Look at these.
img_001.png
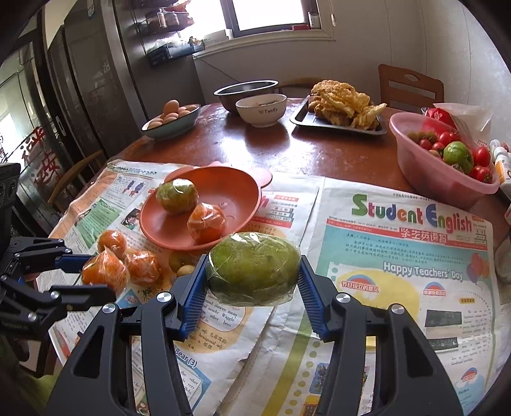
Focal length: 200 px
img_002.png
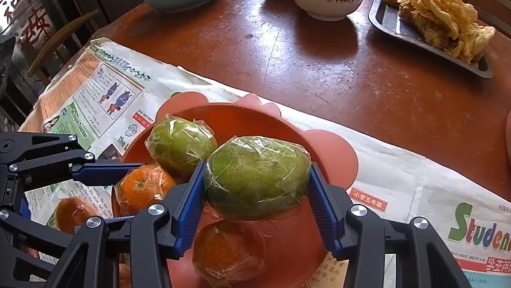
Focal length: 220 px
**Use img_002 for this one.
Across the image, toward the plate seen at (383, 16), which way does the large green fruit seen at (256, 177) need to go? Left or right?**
Right

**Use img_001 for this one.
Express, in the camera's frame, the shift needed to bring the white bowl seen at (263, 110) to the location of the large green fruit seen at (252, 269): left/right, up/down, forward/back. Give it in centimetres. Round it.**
Left: 2cm / down: 23cm / back: 26cm

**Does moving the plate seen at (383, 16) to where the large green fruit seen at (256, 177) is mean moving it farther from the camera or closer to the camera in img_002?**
Closer

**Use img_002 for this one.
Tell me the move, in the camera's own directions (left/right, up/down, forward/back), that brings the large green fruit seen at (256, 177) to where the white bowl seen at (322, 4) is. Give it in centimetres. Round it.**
Right: 8cm / up: 16cm / forward: 15cm

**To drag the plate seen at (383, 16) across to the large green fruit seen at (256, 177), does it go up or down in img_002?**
Down

